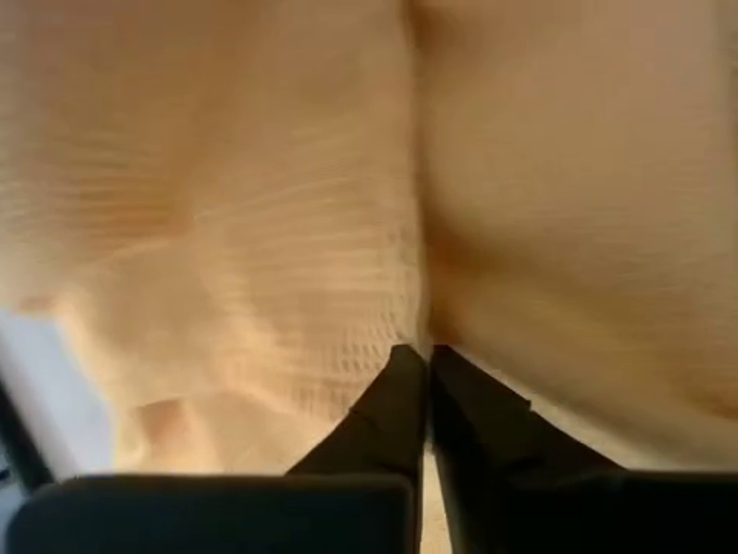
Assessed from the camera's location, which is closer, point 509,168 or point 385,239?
point 509,168

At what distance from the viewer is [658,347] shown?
0.093 metres

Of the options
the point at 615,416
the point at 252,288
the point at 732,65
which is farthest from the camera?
the point at 252,288

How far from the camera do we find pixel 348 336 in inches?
5.24

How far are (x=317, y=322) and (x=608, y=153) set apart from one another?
84 millimetres

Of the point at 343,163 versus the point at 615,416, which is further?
the point at 343,163

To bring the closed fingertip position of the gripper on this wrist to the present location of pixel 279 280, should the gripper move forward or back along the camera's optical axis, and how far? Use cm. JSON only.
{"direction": "forward", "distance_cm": 3.7}

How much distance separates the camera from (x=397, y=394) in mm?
76

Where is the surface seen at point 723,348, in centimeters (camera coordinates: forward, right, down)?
(8.6, 6.4, 1.3)

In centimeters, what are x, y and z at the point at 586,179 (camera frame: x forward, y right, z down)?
(9.3, 4.1, -1.8)

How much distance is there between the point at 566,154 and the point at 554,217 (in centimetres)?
1.2

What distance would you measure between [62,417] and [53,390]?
2.1 cm

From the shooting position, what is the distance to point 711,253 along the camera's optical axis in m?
0.083

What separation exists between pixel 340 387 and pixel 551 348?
0.192 ft

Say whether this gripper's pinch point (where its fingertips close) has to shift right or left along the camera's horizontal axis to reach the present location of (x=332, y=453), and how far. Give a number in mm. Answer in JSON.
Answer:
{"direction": "left", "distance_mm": 19}

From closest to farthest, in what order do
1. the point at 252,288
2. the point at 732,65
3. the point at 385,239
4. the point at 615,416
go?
the point at 732,65, the point at 615,416, the point at 385,239, the point at 252,288

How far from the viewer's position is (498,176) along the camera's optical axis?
0.103m

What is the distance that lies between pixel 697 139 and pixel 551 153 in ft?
0.081

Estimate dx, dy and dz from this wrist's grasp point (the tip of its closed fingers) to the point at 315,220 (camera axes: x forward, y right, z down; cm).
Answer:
(2.4, -2.8, -3.5)

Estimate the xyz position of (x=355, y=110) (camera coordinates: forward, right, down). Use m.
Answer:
(0.122, -0.003, -0.041)

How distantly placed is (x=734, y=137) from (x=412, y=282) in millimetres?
68

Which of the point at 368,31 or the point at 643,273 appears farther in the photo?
the point at 368,31

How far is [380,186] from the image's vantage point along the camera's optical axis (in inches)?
4.73

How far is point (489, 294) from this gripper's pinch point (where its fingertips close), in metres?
0.021

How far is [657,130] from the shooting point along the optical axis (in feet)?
0.277

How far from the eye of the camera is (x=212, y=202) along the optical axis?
164mm

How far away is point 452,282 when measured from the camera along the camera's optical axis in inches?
4.58
